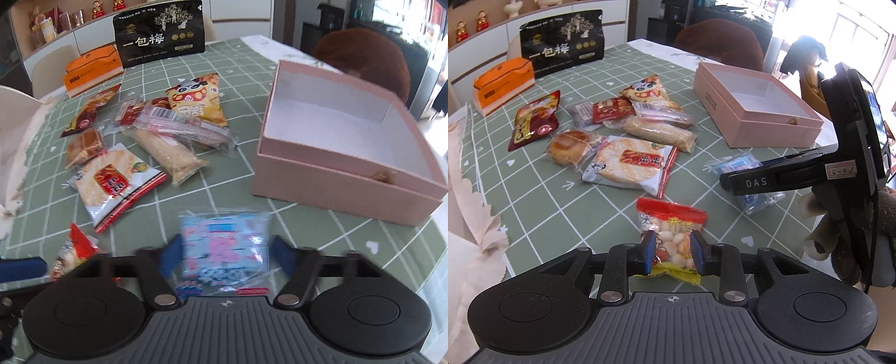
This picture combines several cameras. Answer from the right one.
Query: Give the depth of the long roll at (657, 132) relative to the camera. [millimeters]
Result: Close to 282 millimeters.
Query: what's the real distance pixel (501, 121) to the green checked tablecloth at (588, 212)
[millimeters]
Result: Best guess: 300 millimeters.
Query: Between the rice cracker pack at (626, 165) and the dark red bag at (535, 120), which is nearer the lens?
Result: Looks like the rice cracker pack.
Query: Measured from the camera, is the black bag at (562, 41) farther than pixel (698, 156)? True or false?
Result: true
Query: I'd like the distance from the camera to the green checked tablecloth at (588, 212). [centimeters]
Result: 21.4 centimeters.
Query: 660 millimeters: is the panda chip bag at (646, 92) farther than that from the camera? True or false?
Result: false
